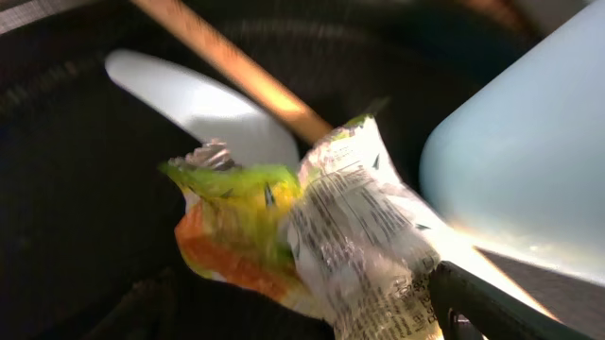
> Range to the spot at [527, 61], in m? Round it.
approx. 0.08 m
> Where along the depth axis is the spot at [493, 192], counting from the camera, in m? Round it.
approx. 0.08 m
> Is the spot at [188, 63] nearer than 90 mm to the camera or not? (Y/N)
N
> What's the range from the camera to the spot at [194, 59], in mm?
approx. 113 mm
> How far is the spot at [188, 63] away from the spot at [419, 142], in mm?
approx. 96 mm
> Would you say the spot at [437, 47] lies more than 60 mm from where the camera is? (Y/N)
Y
